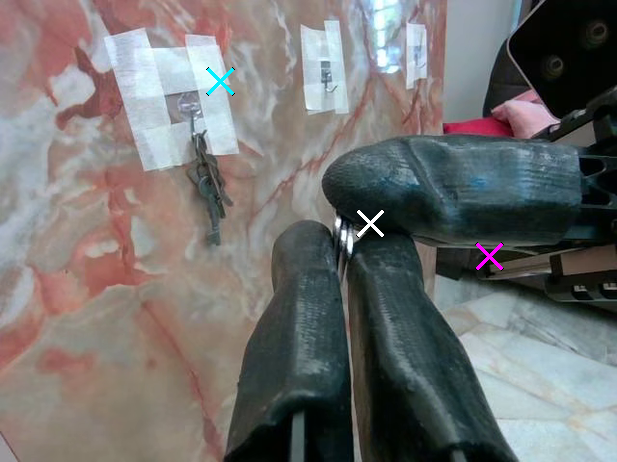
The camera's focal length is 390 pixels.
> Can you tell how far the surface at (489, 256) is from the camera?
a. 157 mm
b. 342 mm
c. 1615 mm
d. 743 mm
a
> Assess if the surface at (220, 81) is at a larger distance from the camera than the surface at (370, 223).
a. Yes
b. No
a
